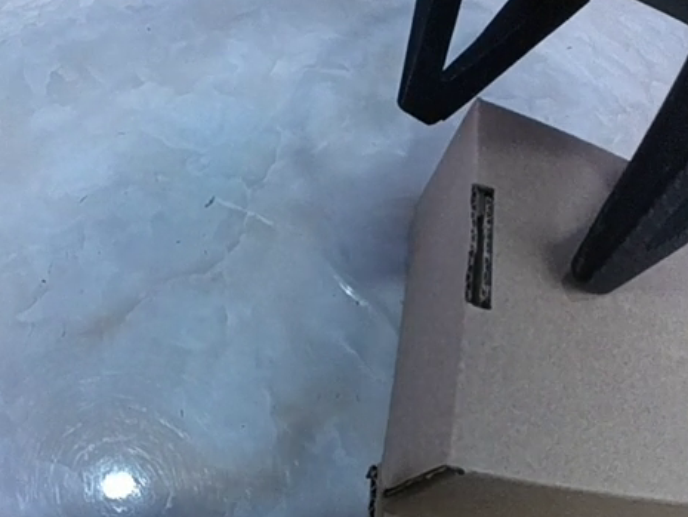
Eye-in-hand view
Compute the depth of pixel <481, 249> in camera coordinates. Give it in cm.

10.5

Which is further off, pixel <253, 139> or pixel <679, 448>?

pixel <253, 139>

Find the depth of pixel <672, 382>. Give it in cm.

9.7

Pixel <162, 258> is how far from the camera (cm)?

14.4

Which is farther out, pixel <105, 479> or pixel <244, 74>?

pixel <244, 74>

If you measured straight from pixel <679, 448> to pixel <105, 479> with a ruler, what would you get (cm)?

13.2

